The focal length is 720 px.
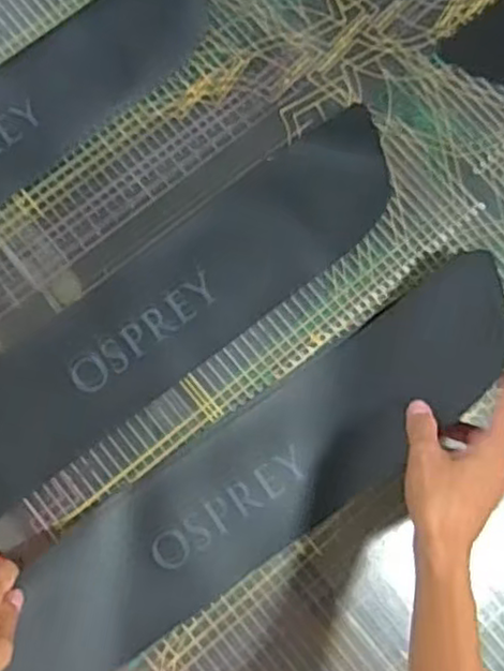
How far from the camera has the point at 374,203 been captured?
0.692 metres

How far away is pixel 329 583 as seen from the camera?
0.622 meters

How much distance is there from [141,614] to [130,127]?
44.6 centimetres

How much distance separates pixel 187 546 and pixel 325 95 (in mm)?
446

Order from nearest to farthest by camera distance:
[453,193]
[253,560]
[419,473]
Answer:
[419,473] < [253,560] < [453,193]

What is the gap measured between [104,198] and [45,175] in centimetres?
6.0

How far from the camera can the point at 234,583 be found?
613mm

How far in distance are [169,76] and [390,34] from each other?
8.93 inches

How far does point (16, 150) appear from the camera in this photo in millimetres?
673

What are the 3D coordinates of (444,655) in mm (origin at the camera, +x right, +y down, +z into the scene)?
(121, 204, 467)

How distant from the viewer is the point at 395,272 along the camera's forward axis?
26.91 inches

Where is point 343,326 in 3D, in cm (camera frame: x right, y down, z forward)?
(8.2, -0.8, 66.8)

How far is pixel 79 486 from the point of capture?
2.020 feet

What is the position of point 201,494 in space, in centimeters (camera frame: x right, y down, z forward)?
(-4.5, 13.8, 61.7)

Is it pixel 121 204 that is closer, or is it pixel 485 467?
pixel 485 467

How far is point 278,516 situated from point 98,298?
25.2 cm

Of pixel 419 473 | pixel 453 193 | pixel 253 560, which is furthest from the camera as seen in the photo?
pixel 453 193

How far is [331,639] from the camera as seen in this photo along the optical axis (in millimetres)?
615

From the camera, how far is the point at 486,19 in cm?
74.7

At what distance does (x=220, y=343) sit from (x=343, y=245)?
147 millimetres

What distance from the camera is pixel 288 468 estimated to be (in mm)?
631

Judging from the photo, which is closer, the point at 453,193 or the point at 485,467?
the point at 485,467

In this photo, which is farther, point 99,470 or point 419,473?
point 99,470
